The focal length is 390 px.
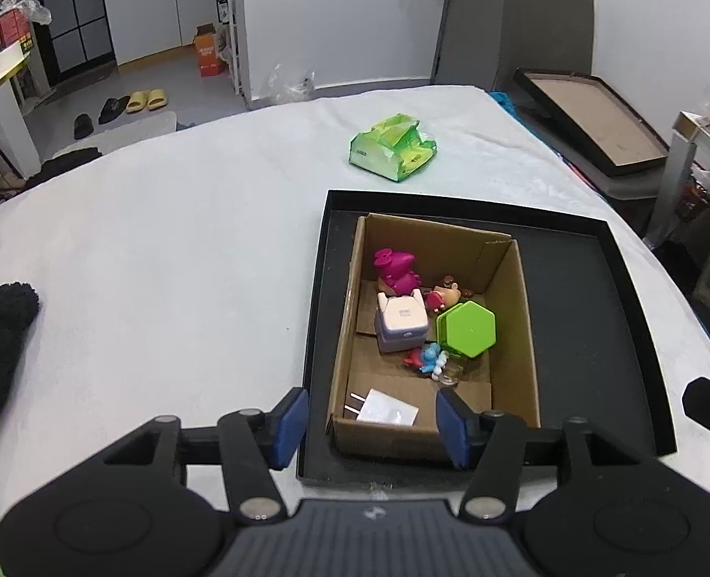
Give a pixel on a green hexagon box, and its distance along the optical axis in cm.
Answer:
[467,329], 33.1 cm

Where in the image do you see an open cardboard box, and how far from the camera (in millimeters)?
[524,321], 300 millimeters

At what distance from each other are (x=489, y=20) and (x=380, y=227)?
1.434 metres

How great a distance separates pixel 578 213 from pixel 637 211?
1.082 ft

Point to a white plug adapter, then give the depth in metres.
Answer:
(384,408), 0.313 metres

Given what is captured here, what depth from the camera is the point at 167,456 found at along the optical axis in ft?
0.243

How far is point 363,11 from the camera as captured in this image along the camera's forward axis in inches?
52.50

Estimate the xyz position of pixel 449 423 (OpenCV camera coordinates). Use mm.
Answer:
(29, 41, 110)

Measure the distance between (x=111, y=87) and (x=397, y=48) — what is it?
1786 millimetres

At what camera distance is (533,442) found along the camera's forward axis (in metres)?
0.087

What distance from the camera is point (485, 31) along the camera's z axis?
1264mm

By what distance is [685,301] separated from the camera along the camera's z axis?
43.2 centimetres

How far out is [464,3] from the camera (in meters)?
1.292

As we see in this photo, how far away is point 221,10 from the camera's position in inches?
53.43

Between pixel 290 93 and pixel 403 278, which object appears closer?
pixel 403 278

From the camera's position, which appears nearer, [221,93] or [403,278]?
[403,278]

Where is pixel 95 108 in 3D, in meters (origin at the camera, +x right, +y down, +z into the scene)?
(-1.531, -1.070, 1.689)

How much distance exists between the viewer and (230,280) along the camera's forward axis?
0.434 metres

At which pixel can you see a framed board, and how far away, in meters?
(589, 120), 0.745 meters

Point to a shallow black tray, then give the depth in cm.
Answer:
(609, 331), 40.7 cm

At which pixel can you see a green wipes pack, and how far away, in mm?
(393,145), 570 mm

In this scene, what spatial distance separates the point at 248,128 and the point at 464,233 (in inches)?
19.00

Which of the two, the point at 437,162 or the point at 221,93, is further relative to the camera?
the point at 221,93
